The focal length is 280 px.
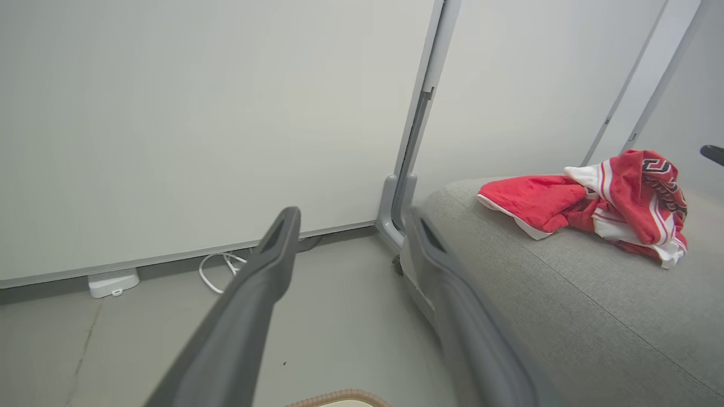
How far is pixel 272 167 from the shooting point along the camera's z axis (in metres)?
0.639

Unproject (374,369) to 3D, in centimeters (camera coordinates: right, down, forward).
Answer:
(2.6, 35.3, 54.9)

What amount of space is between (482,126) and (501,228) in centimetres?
54.7

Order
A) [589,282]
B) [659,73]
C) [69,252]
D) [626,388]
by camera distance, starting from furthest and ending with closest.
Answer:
1. [659,73]
2. [69,252]
3. [589,282]
4. [626,388]

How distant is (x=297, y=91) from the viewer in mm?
582

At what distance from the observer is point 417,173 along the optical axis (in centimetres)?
87.2

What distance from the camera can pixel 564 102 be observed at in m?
1.015

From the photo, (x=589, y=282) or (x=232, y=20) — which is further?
(x=232, y=20)

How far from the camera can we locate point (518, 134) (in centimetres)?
99.9

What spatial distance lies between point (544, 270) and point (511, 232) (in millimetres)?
76

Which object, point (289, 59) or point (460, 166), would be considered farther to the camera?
point (460, 166)

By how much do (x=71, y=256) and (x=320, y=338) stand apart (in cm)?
53.5

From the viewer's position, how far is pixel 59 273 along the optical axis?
1.744 feet

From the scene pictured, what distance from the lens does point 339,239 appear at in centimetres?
89.5

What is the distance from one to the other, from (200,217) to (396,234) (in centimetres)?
52.6

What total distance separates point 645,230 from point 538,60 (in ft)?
2.310

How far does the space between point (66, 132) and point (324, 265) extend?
0.604m

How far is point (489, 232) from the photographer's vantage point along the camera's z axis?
0.460 m

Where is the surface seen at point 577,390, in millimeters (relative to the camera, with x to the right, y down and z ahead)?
(263, 239, 319)

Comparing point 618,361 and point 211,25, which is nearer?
point 618,361

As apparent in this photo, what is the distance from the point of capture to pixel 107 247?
1.815 ft

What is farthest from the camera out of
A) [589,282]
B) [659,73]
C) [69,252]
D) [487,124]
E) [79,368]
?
[659,73]

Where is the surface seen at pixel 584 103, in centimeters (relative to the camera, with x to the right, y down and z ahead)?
(89.9, -37.0, 108.0)
